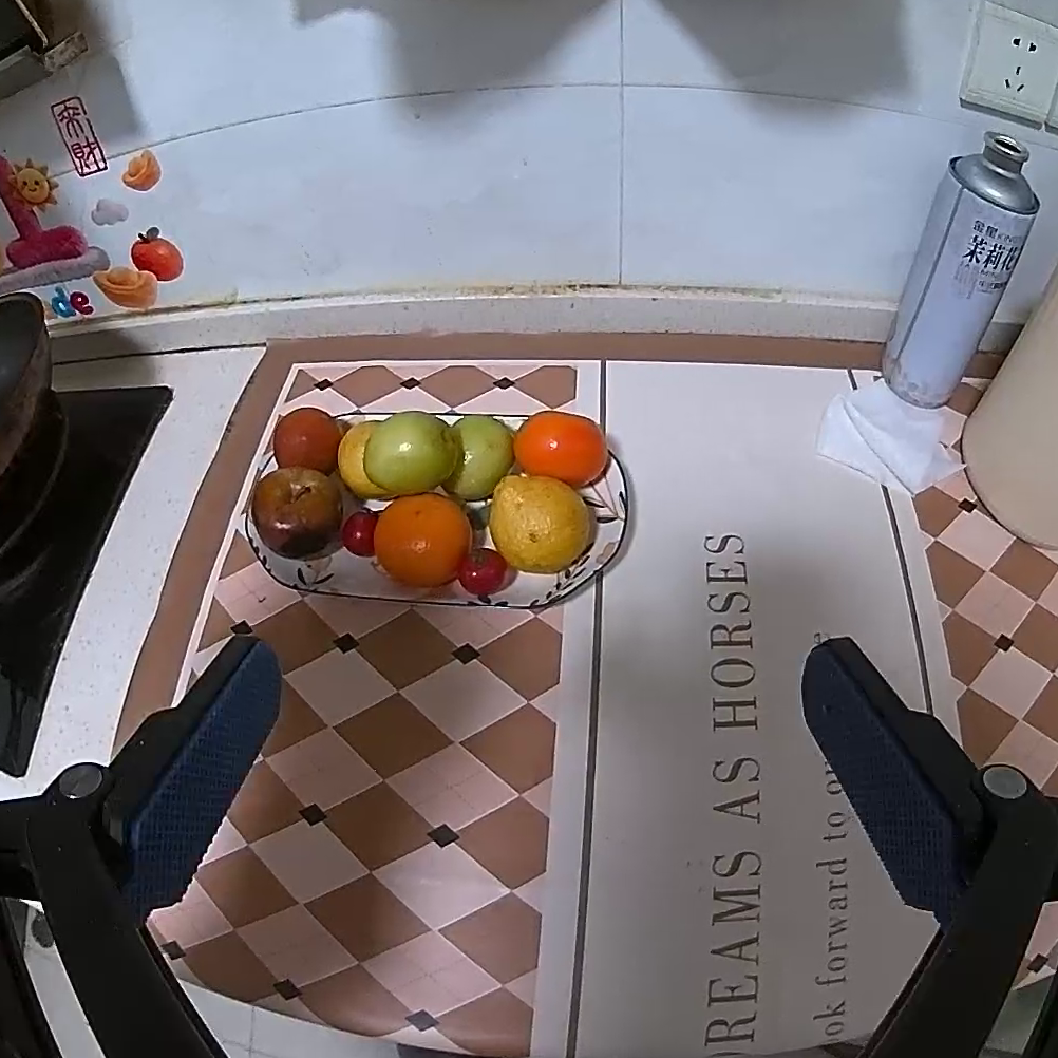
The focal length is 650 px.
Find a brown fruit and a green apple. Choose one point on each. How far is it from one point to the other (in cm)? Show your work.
Brown fruit: pixel (294, 505), depth: about 40.9 cm
Green apple: pixel (482, 438), depth: about 44.0 cm
Gap across the image: about 13.1 cm
Depth gap = 44.0 - 40.9 = 3.1 cm
Distance = sqrt(gap across the image^2 + depth gap^2) = sqrt(13.1^2 + 3.1^2) = 13.5 cm
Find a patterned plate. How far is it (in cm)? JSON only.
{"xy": [341, 571], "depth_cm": 43.6}
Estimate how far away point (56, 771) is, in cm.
34.4
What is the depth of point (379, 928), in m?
0.30
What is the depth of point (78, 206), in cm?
48.4
